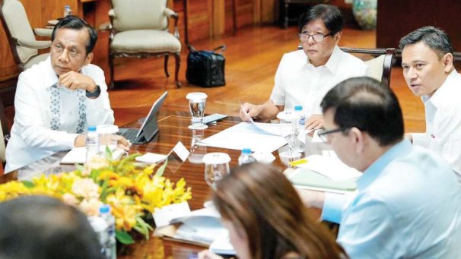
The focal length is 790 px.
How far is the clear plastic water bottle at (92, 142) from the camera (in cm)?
284.2
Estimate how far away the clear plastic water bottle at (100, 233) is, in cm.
197.2
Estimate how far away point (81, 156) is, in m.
2.939
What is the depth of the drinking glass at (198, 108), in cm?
348.2
